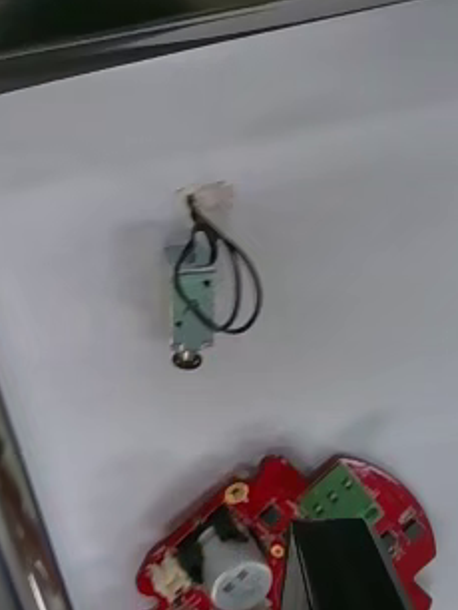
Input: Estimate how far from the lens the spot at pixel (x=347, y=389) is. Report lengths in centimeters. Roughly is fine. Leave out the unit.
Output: 21
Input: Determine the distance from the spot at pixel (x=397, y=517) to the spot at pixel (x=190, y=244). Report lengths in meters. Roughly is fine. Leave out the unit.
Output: 0.11
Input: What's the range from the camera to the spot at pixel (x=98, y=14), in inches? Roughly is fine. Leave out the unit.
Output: 5
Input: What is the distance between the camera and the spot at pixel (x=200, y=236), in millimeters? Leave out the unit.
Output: 175
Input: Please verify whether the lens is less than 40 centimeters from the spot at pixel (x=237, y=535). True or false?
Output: True
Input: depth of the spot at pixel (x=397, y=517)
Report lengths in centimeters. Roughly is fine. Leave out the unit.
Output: 24
